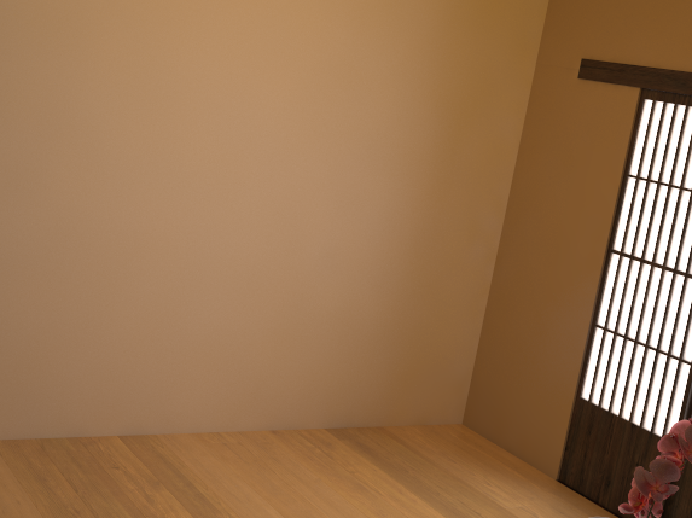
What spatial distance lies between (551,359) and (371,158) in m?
1.38

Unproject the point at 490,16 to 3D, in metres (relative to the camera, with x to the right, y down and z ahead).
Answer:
(0.75, -1.27, 5.48)

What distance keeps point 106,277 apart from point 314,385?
1.25m

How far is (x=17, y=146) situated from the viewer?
14.5ft

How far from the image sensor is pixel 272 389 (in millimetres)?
5342

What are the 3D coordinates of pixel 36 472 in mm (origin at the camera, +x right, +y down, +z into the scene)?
(-1210, 836, 4434)

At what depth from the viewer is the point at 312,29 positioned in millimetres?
4974

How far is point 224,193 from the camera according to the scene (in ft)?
16.2

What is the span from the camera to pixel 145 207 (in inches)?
188

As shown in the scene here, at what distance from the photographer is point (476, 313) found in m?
5.91

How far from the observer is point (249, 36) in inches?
190

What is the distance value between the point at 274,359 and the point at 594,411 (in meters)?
1.58

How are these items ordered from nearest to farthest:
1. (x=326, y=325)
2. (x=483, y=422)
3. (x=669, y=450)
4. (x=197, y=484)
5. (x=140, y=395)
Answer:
(x=669, y=450) → (x=197, y=484) → (x=140, y=395) → (x=326, y=325) → (x=483, y=422)

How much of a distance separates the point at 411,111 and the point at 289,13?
2.77 feet

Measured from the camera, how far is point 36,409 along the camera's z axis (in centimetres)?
476

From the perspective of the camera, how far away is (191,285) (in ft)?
16.3

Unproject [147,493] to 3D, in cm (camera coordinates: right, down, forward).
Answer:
(-78, 92, 442)

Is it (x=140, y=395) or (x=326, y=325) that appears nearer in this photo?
(x=140, y=395)

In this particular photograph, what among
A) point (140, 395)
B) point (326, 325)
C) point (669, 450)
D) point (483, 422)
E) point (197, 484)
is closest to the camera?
point (669, 450)

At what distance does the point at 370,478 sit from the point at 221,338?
95cm

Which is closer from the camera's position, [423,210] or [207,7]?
[207,7]

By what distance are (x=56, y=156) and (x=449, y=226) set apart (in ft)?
6.88

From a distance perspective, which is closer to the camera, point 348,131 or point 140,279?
point 140,279
